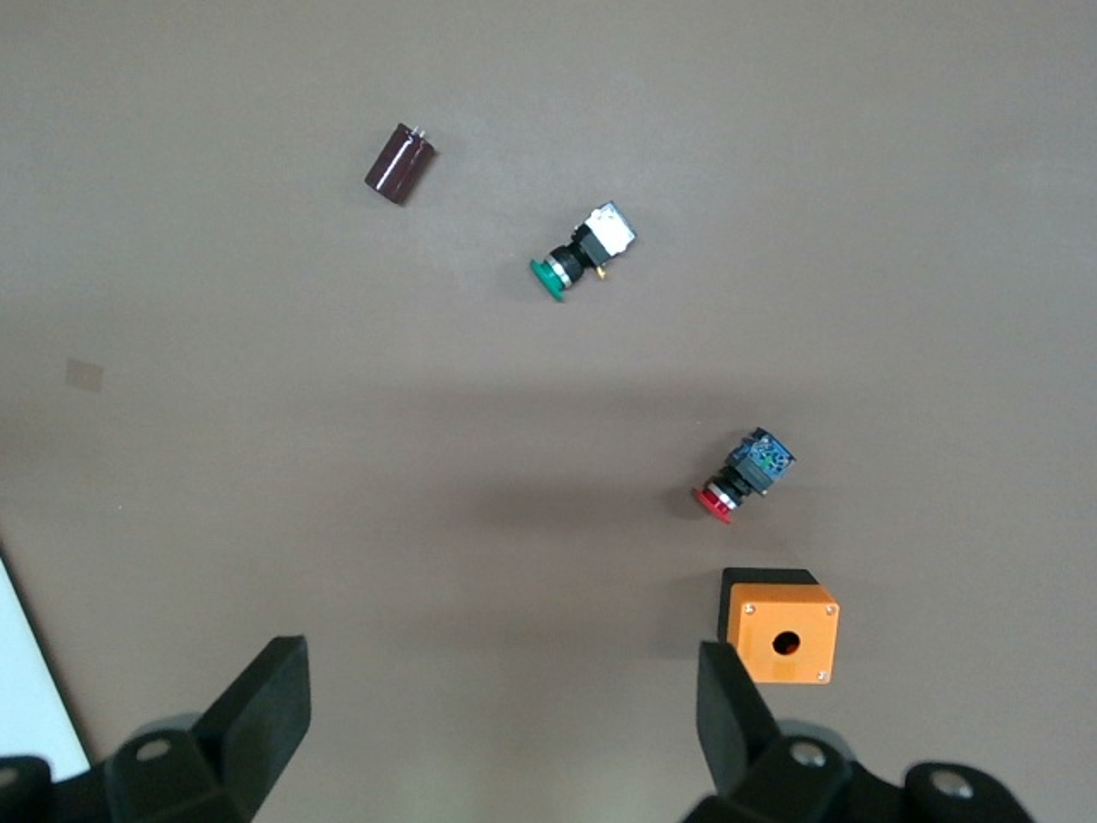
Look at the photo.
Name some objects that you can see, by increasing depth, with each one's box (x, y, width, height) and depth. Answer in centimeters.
1. dark brown cylinder: [365, 123, 70, 81]; 48.5 cm
2. orange box with hole: [718, 568, 122, 116]; 52.5 cm

